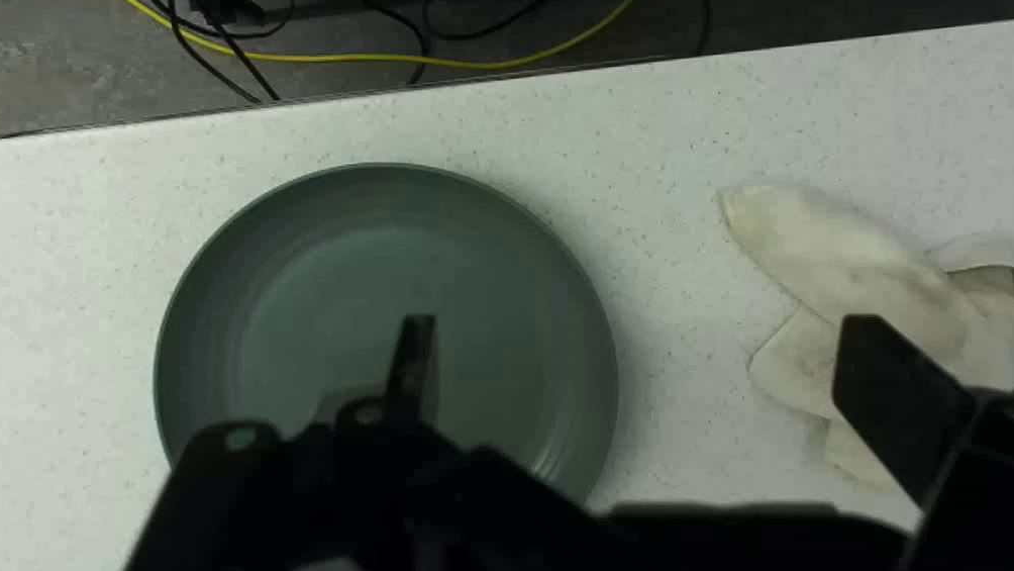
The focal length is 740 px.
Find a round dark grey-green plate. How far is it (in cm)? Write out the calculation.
Position in the image: (372, 244)
Endpoints: (171, 301), (612, 344)
Size in the image = √((612 - 171)² + (344 - 301)²) = 443 px
True size ≈ 24.2 cm
Depth = focal length · true size / size in the image = 740 · 24.2 / 443 = 40.4 cm
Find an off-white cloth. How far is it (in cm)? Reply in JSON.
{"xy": [965, 296], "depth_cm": 41.0}
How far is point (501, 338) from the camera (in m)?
0.44
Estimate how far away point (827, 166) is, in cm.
42.7
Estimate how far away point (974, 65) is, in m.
0.42
